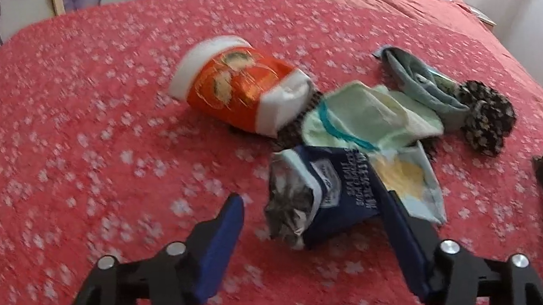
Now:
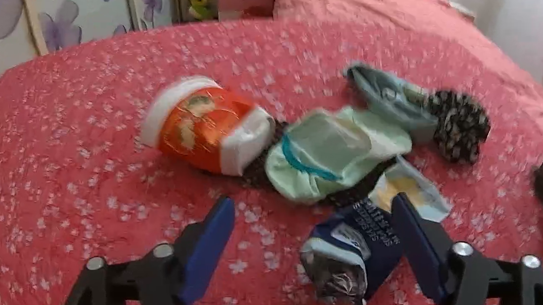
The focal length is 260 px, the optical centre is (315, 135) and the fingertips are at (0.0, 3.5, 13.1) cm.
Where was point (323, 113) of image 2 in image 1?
[361, 84]
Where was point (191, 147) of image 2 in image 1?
[227, 100]
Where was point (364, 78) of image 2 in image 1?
[397, 60]
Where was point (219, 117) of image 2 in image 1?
[259, 73]
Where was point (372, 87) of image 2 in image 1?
[405, 70]
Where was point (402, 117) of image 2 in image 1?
[435, 100]
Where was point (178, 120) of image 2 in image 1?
[214, 72]
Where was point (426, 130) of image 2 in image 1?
[457, 115]
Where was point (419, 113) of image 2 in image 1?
[451, 99]
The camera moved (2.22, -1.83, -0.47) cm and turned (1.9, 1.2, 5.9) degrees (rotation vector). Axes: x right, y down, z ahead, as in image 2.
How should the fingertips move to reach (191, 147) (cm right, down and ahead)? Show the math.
Same point in image 1: (227, 100)
Lens distortion: small
Without the rotation = (227, 100) rotated by (-1.9, -1.2, -5.9) degrees = (218, 118)
Disparity in y = 118 - 147 = -29 px
Pixels from centre = 118 - 135 = -17 px
Depth = (focal length · move down - pixels from centre · move ahead) / disparity = (260 · (-1.83) - (-17) · (-0.47)) / (-29) = (-475.8 - 7.99) / (-29) = -483.79 / (-29) = 16.7 cm
Right of the camera ≈ -8.7 cm
Down from the camera ≈ 0.8 cm
From the fingertips = (right, down, depth) - fingertips = (-8.7, 0.8, 16.7) - (0.0, 3.5, 13.1) = (-8.7, -2.7, 3.6) cm
Between the fingers? no
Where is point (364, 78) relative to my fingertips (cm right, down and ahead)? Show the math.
Same point in image 1: (397, 60)
Lens distortion: too large to triangulate
Estimated depth ≈ 26.3 cm
Right of the camera ≈ 5.1 cm
Down from the camera ≈ -5.9 cm
From the fingertips = (right, down, depth) - fingertips = (5.1, -5.9, 26.3) - (0.0, 3.5, 13.1) = (5.1, -9.4, 13.2) cm
Between the fingers? no
